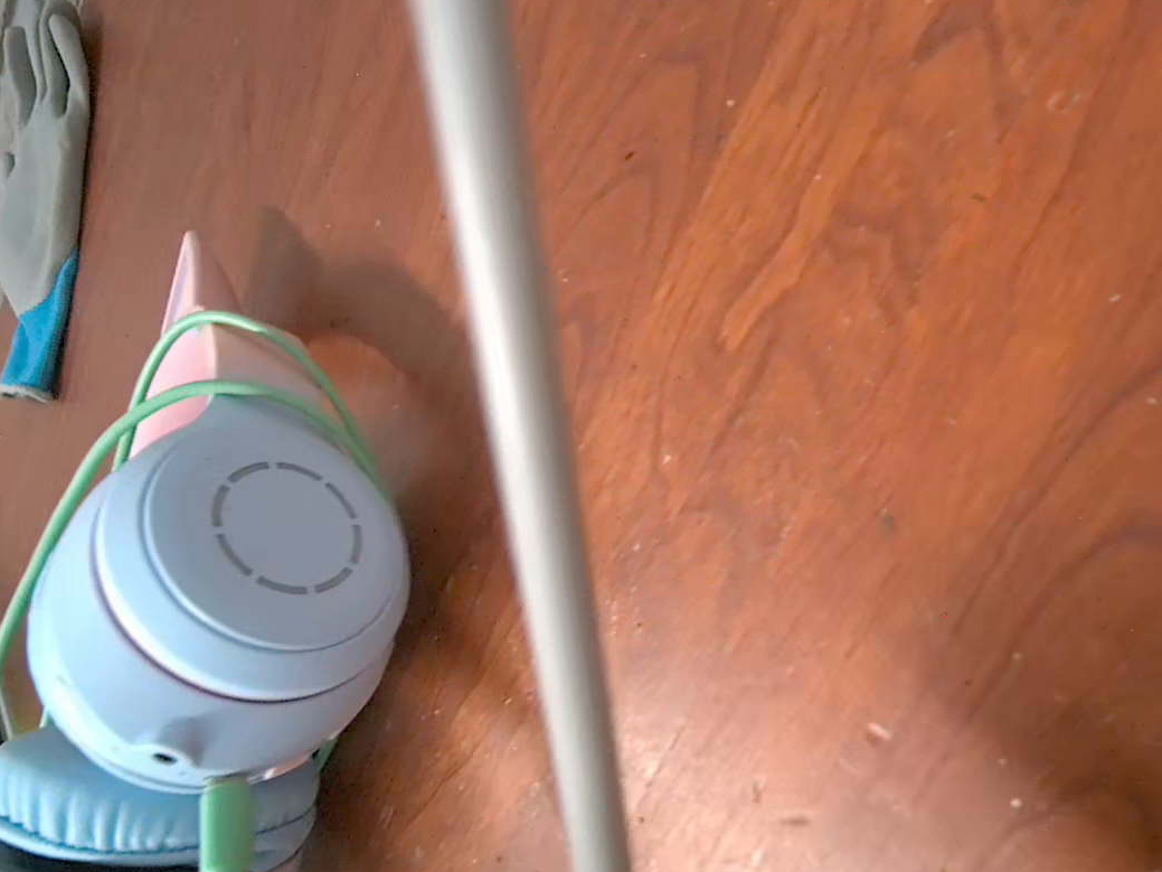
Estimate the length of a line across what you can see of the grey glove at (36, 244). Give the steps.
True span ≈ 21.8 cm
Endpoints: (27, 397), (51, 1)
Apparent span = √((51 − 27)² + (397 − 1)²) = 397 px
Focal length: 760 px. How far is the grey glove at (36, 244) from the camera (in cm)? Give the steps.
Distance = focal length × true span ÷ apparent span = 760 × 21.8 ÷ 397 = 41.7 cm
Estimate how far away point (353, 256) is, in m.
0.258
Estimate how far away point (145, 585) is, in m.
0.153
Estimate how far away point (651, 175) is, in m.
0.184
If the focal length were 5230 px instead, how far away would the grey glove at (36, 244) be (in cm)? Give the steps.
Distance = focal length × true span ÷ apparent span = 5230 × 21.8 ÷ 397 = 287.2 cm
